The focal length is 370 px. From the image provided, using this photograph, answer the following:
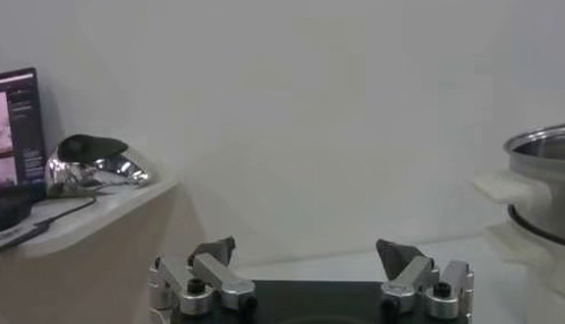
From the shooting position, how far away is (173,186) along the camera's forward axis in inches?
30.64

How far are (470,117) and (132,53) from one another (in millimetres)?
660

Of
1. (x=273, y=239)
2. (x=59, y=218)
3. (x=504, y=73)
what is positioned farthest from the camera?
(x=273, y=239)

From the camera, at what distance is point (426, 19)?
0.650 metres

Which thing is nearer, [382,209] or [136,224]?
[382,209]

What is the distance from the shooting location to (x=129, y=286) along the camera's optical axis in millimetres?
834

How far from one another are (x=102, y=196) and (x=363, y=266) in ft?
1.539

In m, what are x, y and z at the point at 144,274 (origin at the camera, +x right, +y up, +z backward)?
(-0.300, -0.245, -0.825)

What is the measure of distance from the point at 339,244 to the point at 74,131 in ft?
1.964

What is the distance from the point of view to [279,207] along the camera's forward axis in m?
0.747

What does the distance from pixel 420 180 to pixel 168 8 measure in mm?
585

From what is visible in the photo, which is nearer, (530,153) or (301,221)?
(530,153)

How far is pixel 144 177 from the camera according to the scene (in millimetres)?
711

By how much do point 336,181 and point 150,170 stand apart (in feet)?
1.191

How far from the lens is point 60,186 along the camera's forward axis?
2.356 feet

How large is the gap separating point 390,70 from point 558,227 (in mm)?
421

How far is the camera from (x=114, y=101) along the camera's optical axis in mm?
770

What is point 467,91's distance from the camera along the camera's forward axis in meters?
0.656

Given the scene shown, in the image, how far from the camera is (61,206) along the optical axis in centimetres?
62.1

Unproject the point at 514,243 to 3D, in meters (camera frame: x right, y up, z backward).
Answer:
(0.234, -0.082, -0.367)

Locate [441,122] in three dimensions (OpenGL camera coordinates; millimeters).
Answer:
(292, 72, -672)

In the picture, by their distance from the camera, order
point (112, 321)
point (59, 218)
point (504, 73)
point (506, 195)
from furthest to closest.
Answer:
point (112, 321)
point (504, 73)
point (59, 218)
point (506, 195)
